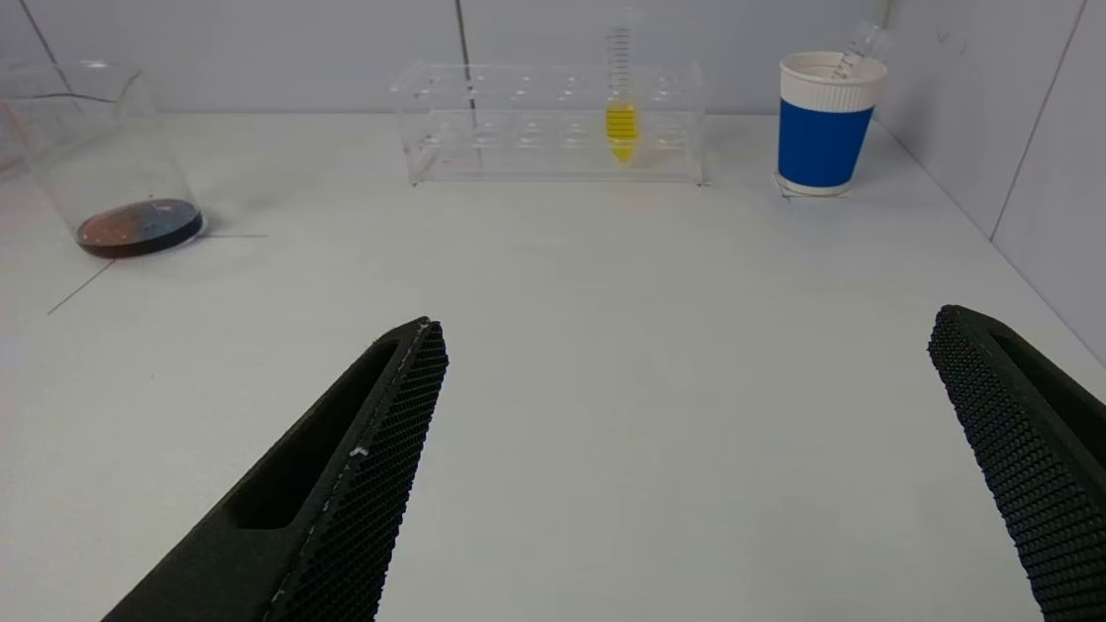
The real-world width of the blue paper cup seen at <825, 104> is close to 0.063 meters.
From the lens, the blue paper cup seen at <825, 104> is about 0.454 meters away.
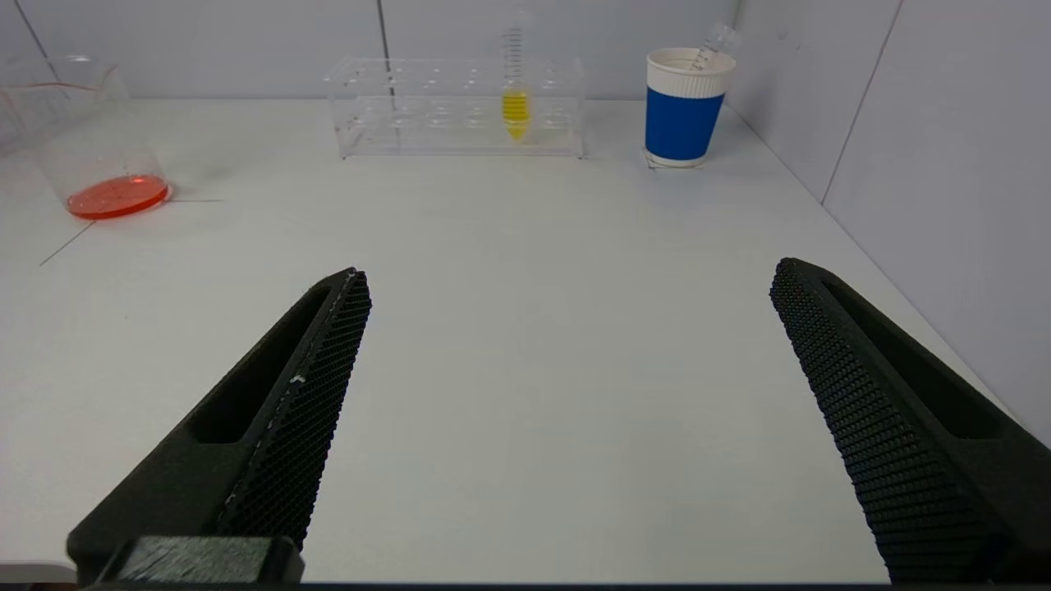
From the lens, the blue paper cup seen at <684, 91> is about 0.454 meters away.
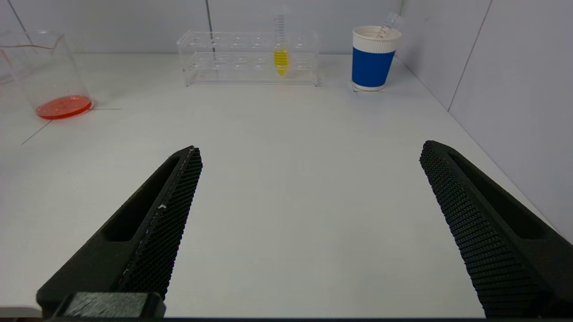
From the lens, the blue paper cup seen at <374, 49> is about 0.454 meters away.
